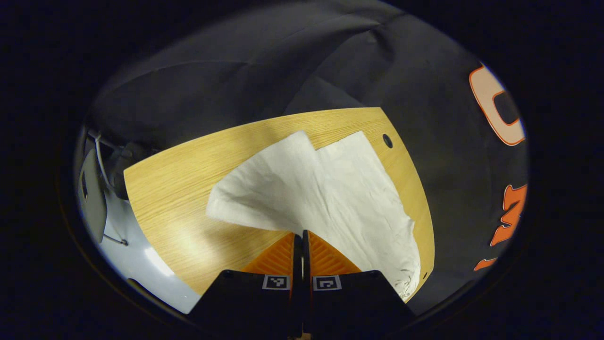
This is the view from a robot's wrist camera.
The distance between the lens and point (311, 260) is 3.7 inches.
The photo places point (198, 267) at a depth of 5.2 inches.
Between point (398, 228) and point (286, 242), the one lying at greater depth is point (398, 228).
The scene depth at point (405, 190) is 15.2 inches.
The extra depth of point (403, 170) over point (376, 209) is 4.1 inches.
A string stretched from point (398, 228) to point (286, 242) would measure 13.9 inches.
The straight-line distance between point (403, 170) and point (405, 190) is 2.9 inches.
